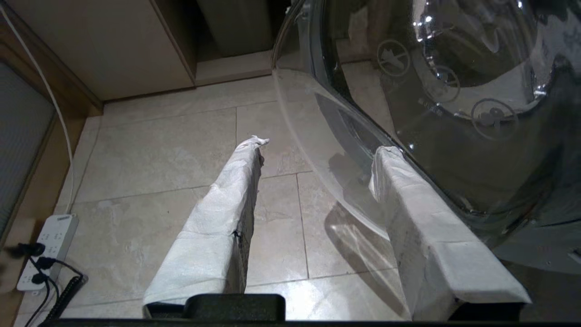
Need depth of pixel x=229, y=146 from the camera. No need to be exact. about 114 centimeters
